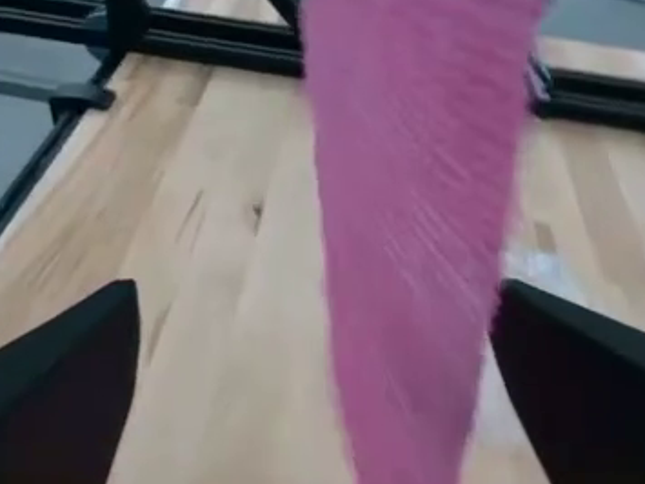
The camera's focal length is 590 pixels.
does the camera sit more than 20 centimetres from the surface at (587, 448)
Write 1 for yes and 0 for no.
0
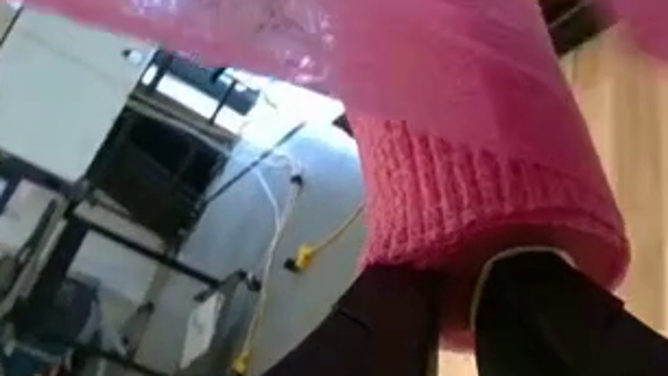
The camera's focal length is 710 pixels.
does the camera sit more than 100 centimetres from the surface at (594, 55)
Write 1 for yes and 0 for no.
0
